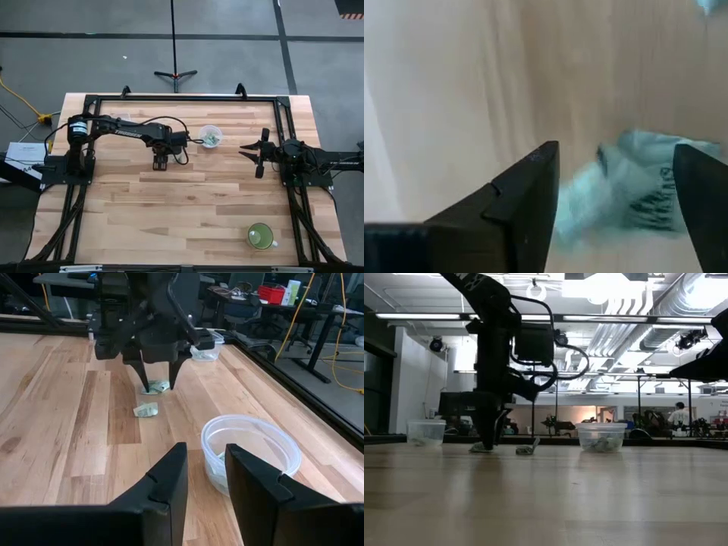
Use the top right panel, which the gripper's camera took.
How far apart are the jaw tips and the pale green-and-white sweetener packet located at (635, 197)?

13 millimeters.

